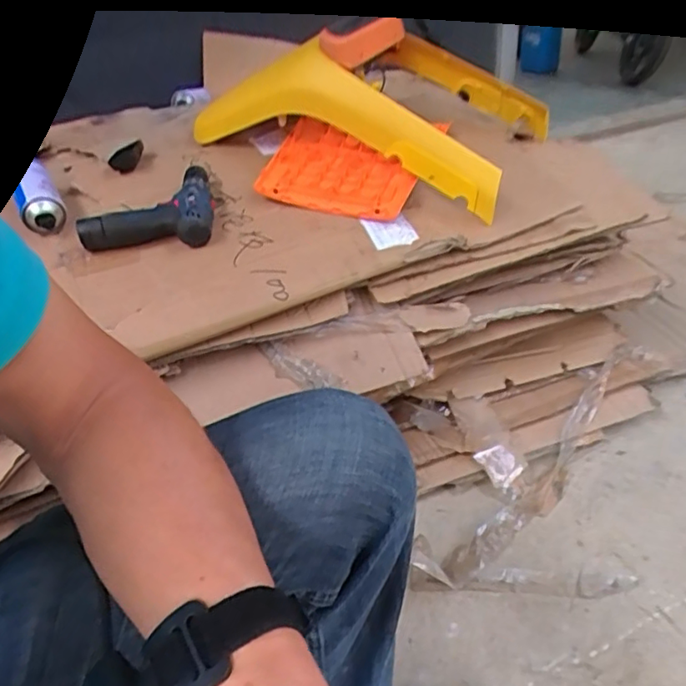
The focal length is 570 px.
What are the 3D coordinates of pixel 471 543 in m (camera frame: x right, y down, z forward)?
(0.182, 0.283, 0.804)

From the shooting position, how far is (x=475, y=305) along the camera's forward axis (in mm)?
900

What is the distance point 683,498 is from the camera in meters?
0.833

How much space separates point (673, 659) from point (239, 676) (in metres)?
0.657

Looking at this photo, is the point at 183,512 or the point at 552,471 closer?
the point at 183,512

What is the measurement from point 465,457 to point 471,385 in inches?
4.59

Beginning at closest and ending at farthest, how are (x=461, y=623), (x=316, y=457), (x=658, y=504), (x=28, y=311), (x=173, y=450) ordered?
(x=28, y=311) → (x=173, y=450) → (x=316, y=457) → (x=461, y=623) → (x=658, y=504)

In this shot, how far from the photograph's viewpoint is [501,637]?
698 millimetres

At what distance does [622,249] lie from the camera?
3.262ft

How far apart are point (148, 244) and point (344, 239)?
0.957ft

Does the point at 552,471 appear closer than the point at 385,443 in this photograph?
No

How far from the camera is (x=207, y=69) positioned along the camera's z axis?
1621mm

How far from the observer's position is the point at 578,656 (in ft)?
2.192

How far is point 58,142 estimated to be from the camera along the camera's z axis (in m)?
1.206

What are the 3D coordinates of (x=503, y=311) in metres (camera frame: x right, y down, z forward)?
(0.253, -0.049, 0.898)

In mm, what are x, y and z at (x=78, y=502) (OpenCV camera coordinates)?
(-135, 82, 291)

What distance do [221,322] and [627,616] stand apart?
2.090ft

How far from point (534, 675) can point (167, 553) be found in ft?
1.899

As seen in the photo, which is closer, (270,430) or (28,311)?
(28,311)

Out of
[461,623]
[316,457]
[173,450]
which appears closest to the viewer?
[173,450]

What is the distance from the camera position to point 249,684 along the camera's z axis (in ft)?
0.703

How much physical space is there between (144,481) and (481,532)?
0.640 metres

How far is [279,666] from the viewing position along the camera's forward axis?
0.218 m
